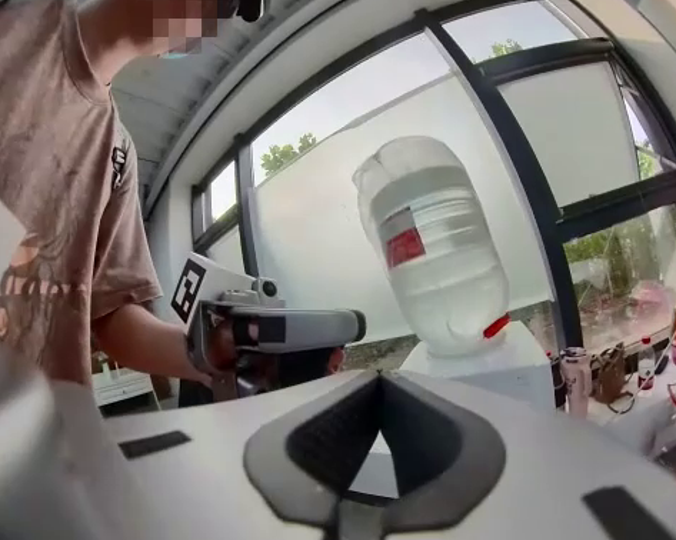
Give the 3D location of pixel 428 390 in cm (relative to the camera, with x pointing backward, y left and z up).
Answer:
(-7.9, -3.6, -5.1)

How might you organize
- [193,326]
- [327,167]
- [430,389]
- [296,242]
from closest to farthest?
[430,389] < [193,326] < [327,167] < [296,242]

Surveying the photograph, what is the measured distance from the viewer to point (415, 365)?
421 millimetres

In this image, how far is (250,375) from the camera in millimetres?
184

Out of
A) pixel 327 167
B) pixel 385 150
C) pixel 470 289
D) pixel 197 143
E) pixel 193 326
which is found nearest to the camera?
pixel 193 326

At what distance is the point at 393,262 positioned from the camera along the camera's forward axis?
43.5 centimetres

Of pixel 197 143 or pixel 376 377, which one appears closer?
pixel 376 377

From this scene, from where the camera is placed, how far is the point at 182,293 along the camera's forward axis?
0.609ft

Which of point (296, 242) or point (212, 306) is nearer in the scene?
point (212, 306)

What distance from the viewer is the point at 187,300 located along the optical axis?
0.18m

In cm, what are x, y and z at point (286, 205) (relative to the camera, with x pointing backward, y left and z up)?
(-141.9, 34.9, 42.9)

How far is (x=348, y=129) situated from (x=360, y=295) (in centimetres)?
95.8

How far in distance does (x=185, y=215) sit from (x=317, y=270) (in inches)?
70.72

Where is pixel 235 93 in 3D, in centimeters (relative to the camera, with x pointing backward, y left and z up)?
(-128.1, 80.1, 126.3)

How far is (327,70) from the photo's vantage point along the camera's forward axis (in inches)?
46.81

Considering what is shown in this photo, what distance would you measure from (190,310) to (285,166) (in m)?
1.49

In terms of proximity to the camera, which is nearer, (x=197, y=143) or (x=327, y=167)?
(x=327, y=167)

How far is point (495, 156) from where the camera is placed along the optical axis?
0.72 m

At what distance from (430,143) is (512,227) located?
617 mm

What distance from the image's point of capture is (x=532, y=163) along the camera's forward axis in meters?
0.58

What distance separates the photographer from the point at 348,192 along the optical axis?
3.763ft

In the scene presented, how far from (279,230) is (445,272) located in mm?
1278

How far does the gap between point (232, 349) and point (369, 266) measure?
95.1 cm
